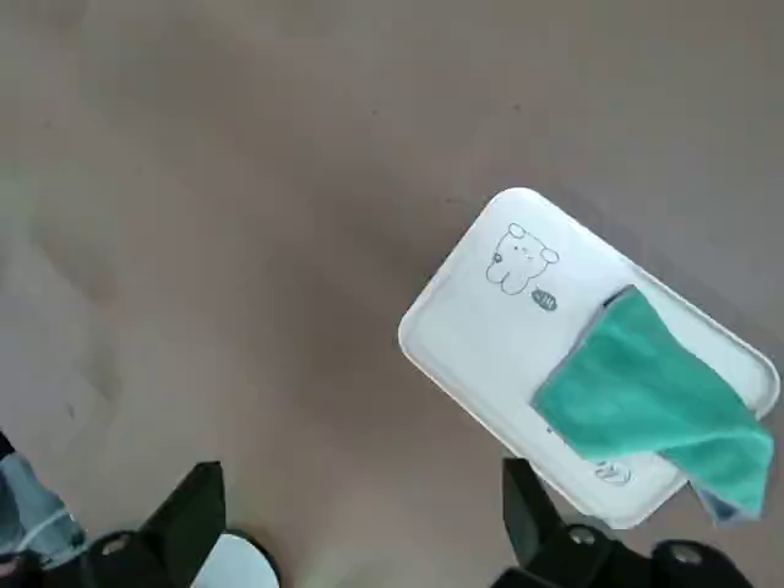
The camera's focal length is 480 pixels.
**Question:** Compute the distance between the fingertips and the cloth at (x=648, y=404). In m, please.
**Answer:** Approximately 0.347 meters

